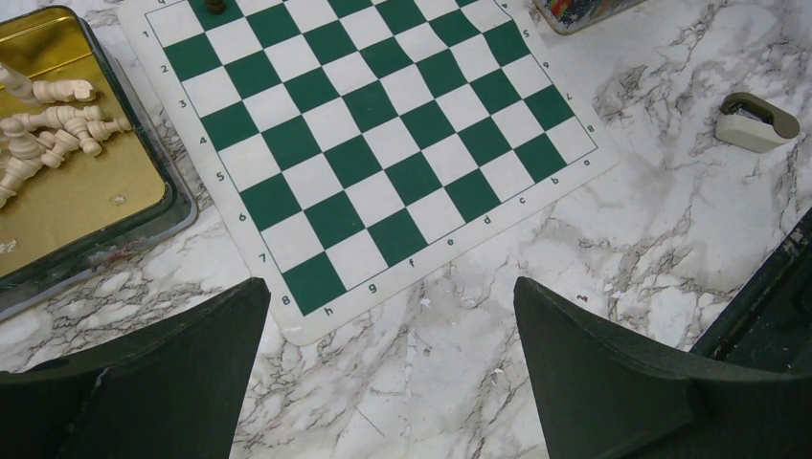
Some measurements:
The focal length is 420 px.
Work out how far the gripper fingertips are from the gold tray @ x=79, y=196. I need it in centimeters.
=> ~29 cm
The board @ x=387, y=126: left or right of the hand?
=> Left
Along the gripper's pointing direction, would the pawn @ x=77, y=123 lie beyond a 9 cm advance? Write 1 for yes and 0 for no.
=> 1
Say whether the pawn @ x=77, y=123 is left of the gripper. Write 1 for yes and 0 for no.
=> 1
Tell me the distance from the viewpoint to the board @ x=387, y=126. I need it in centimeters.
=> ~36 cm
